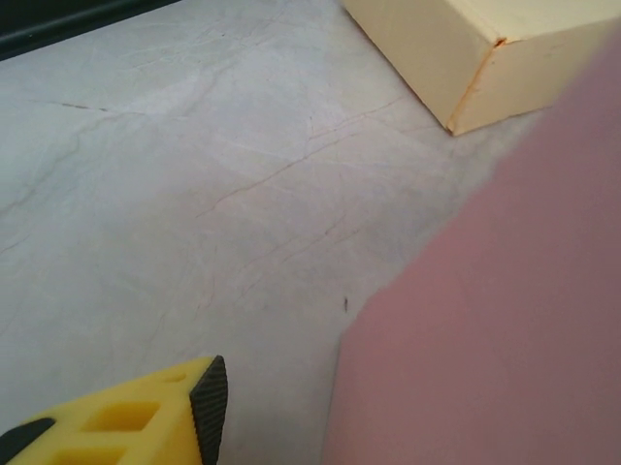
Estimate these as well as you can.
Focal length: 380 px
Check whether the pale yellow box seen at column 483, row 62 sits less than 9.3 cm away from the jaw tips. no
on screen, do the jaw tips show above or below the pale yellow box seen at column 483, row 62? below
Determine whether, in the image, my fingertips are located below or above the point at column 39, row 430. above
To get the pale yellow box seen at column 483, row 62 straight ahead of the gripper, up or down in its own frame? up
